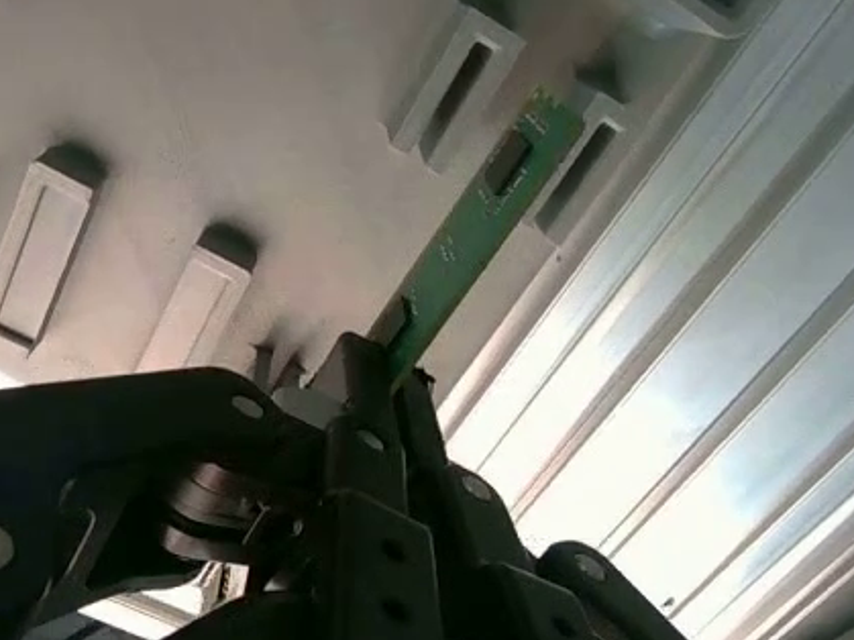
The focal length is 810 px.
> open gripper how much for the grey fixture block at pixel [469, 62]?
I'd say 1.8 centimeters.
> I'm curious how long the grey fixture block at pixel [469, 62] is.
3.3 centimeters.
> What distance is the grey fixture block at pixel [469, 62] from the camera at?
Depth: 18.9 centimeters.
